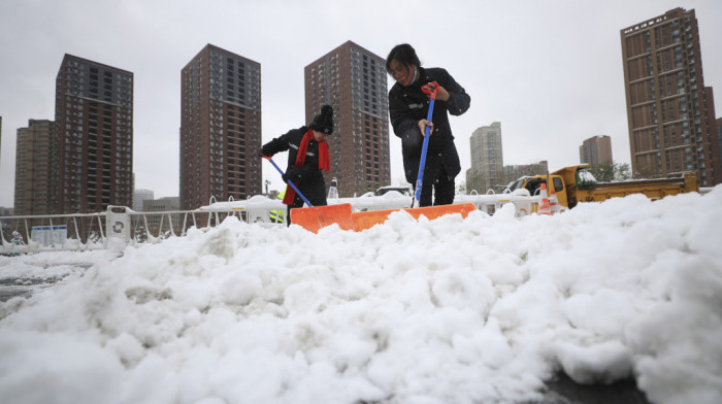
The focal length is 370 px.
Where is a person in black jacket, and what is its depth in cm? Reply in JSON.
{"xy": [417, 122], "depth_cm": 273.2}
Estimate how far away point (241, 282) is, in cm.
141.7
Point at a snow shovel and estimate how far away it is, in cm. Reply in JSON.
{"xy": [415, 209], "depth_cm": 232.3}
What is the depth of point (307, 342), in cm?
120.4
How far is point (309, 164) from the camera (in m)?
3.39
